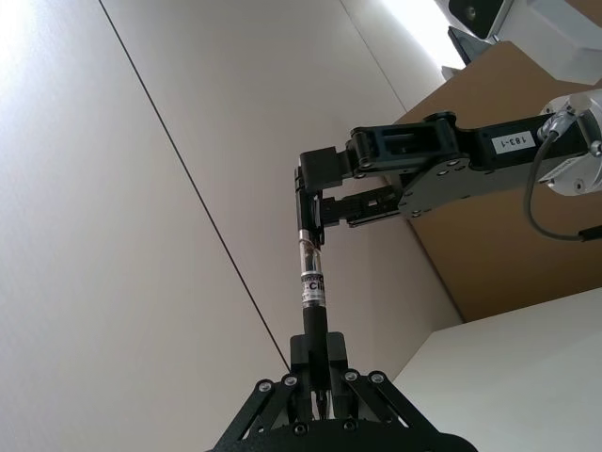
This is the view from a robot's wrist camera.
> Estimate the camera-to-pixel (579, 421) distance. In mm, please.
About 396 mm.
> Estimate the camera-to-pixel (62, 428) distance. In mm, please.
About 393 mm.
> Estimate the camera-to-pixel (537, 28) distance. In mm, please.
About 239 mm.
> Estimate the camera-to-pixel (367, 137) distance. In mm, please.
About 173 mm.
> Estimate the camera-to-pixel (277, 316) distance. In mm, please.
About 632 mm.
